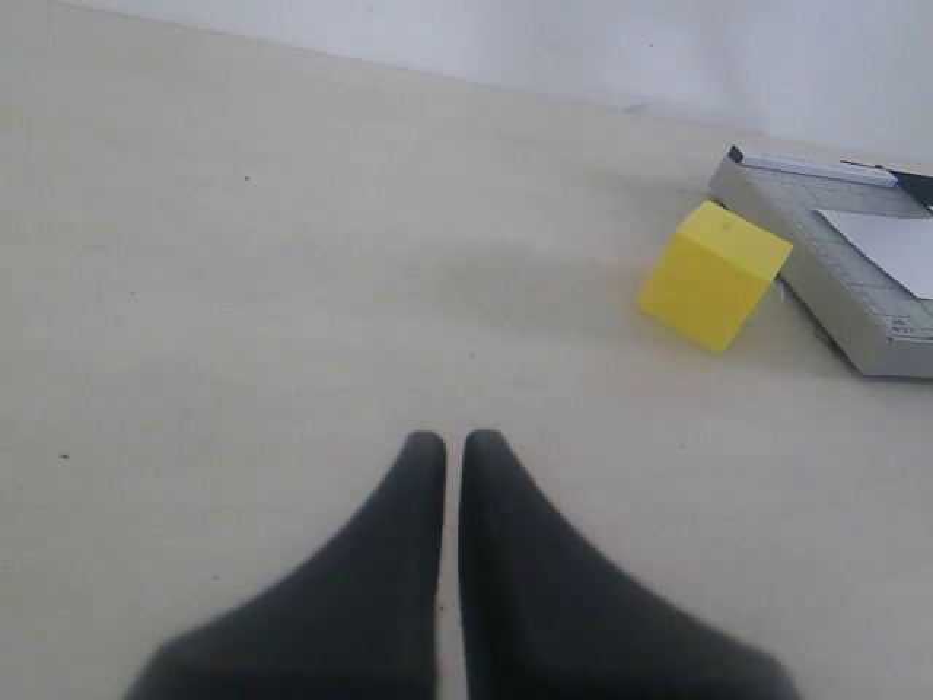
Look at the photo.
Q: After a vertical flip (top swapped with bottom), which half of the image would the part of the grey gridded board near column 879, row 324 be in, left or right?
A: Right.
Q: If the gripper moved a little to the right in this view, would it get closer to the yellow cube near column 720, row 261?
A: Yes.
